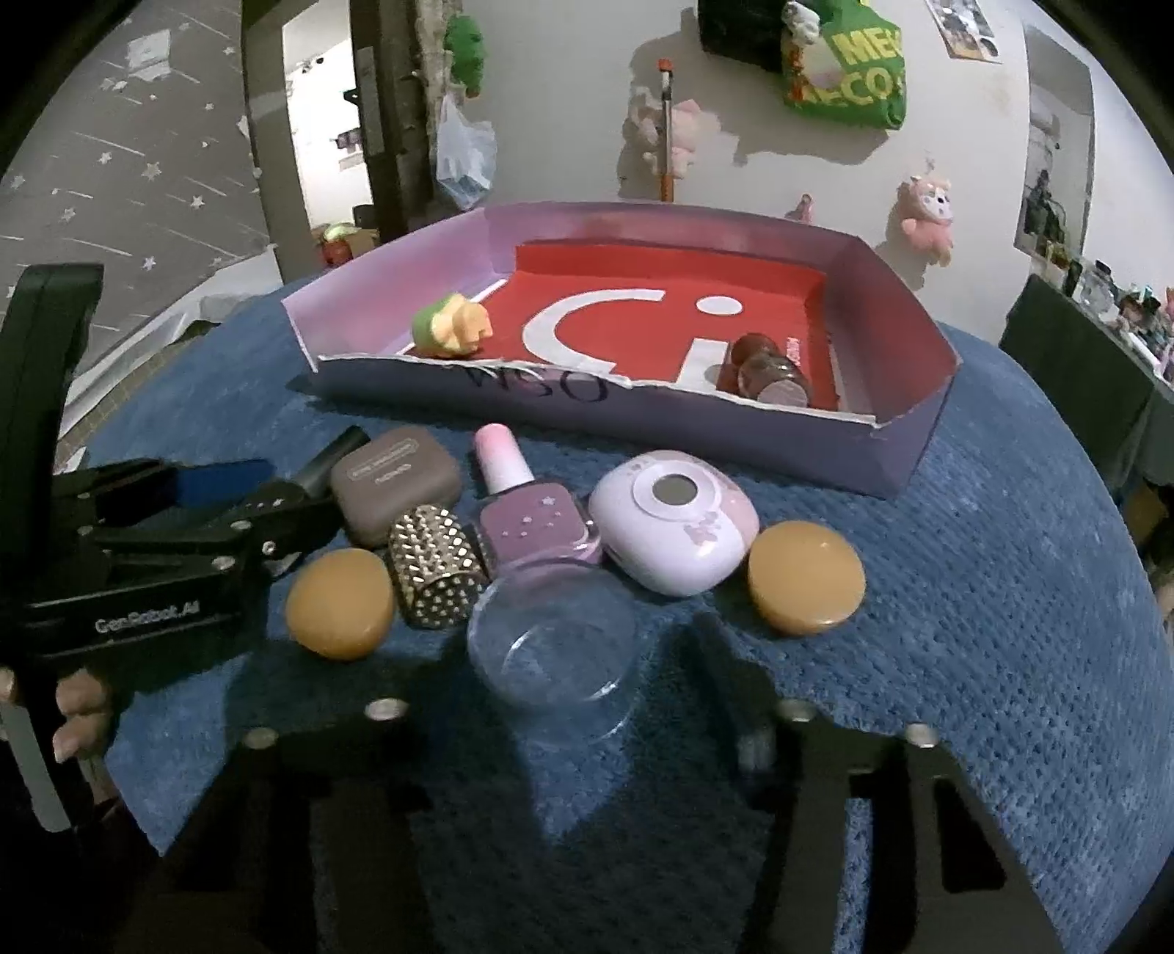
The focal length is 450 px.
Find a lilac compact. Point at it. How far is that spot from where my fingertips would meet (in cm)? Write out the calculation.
Where the fingertips would meet: pixel (591, 633), depth ≈ 12.9 cm
Lilac compact: pixel (672, 518), depth ≈ 12.7 cm
Forward = object depth - fingertip depth = 12.7 - 12.9 = -0.2 cm
Right of the fingertips ≈ 2.3 cm
Down from the fingertips ≈ -3.4 cm
Straight-line distance = sqrt(forward^2 + right^2 + down^2) = sqrt((-0.2)^2 + 2.3^2 + (-3.4)^2) = 4.1 cm
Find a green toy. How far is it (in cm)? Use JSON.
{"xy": [448, 327], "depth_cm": 22.7}
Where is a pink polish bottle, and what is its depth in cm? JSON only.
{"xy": [525, 514], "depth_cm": 13.8}
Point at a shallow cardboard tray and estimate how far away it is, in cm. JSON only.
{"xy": [903, 448], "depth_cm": 13.6}
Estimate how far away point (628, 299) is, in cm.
30.3
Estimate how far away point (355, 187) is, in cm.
312.6
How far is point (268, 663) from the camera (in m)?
0.120
